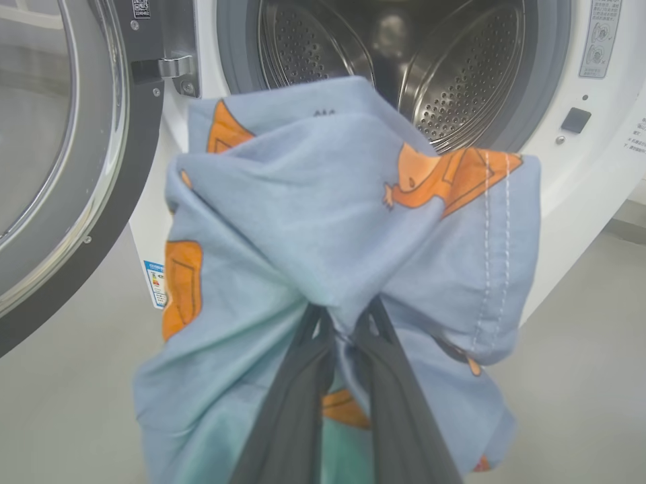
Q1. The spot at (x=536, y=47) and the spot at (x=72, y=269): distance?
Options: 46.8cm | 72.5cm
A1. 46.8cm

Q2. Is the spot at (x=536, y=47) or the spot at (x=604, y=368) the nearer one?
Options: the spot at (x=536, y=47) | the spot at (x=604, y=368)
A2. the spot at (x=536, y=47)

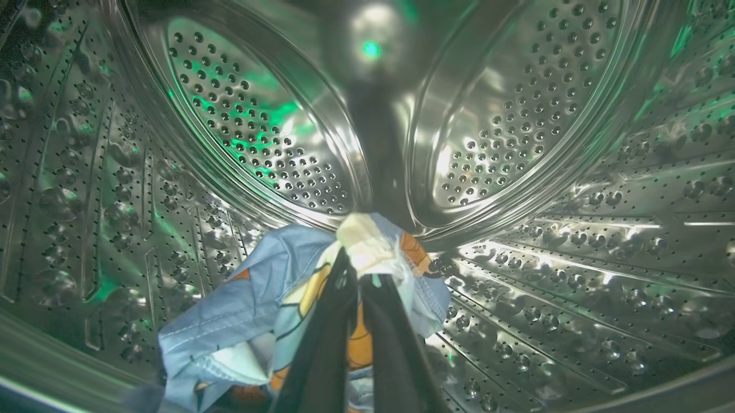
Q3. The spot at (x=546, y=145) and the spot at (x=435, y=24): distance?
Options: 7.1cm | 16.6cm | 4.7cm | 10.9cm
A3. 16.6cm

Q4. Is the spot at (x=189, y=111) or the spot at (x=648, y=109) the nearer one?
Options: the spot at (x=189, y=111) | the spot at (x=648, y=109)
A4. the spot at (x=648, y=109)

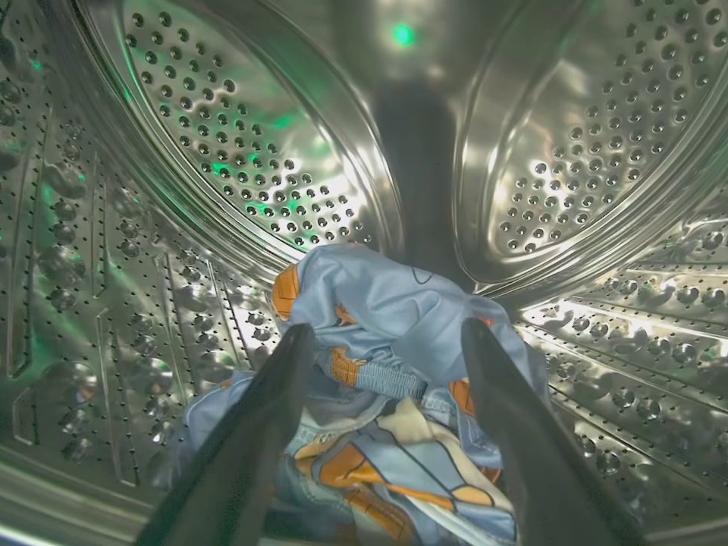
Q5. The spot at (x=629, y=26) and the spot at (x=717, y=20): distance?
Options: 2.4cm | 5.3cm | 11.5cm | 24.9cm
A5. 5.3cm

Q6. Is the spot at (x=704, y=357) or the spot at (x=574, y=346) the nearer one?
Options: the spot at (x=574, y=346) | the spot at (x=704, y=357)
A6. the spot at (x=704, y=357)

